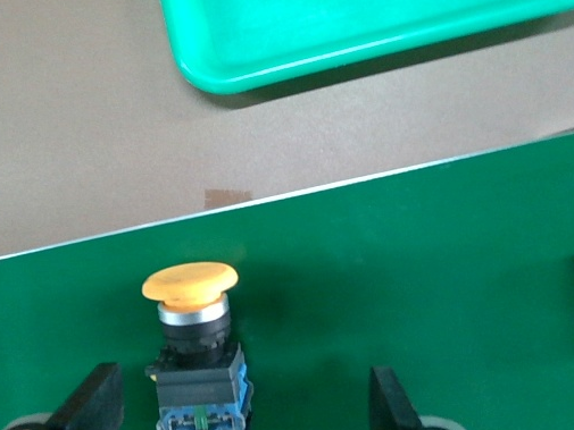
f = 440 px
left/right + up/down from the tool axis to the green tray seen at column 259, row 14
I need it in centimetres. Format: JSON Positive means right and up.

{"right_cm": 0.0, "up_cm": 17.1}

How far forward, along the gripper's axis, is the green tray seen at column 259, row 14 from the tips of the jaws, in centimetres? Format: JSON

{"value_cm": 12.1}

